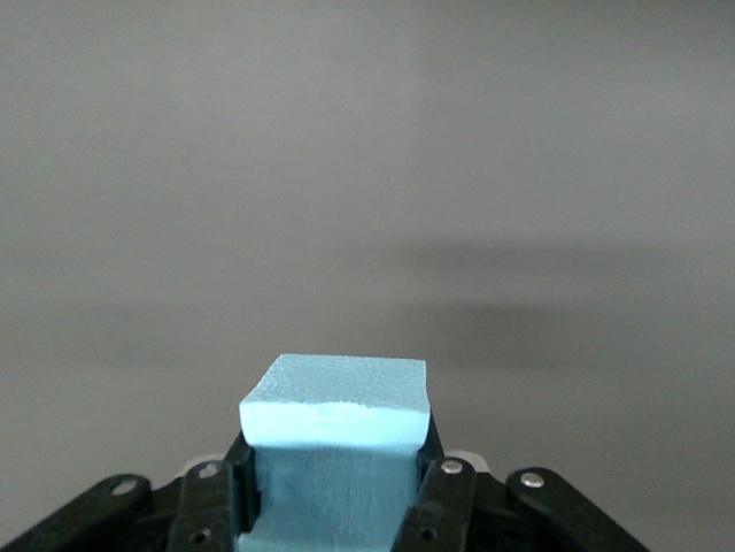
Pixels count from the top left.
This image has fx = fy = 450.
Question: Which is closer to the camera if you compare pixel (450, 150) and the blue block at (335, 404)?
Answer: blue block at (335, 404)

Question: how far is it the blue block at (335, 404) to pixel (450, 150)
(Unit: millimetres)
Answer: 344

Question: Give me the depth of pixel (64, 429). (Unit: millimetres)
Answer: 530

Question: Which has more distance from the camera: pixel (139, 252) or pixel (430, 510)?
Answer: pixel (139, 252)

